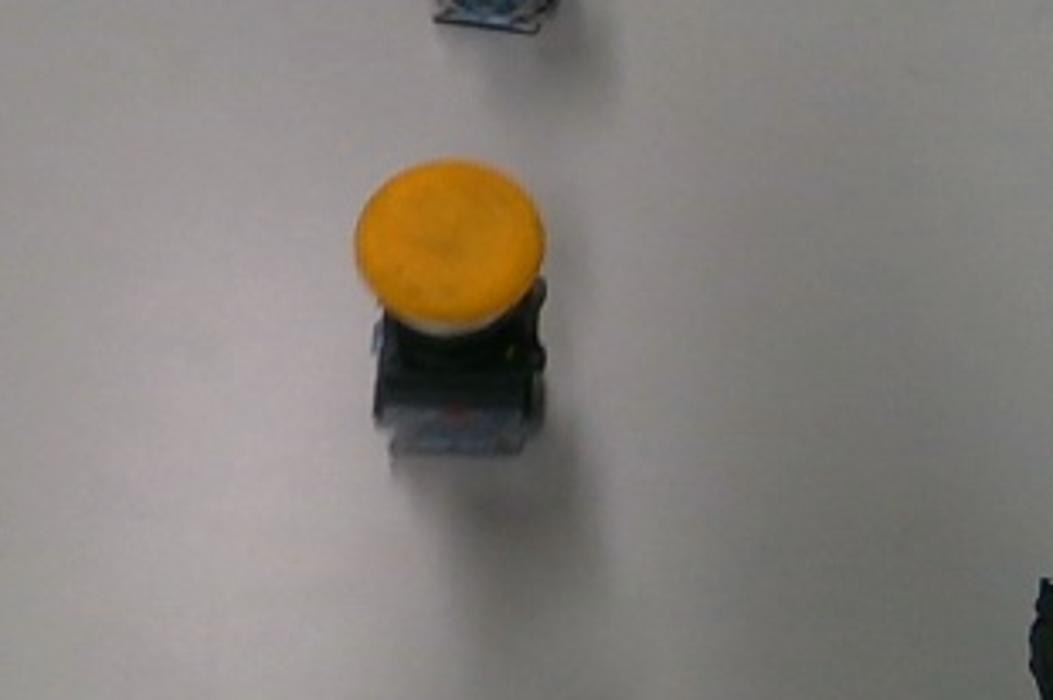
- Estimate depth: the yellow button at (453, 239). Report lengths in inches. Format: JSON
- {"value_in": 10.5}
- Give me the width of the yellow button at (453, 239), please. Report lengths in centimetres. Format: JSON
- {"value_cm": 3.6}
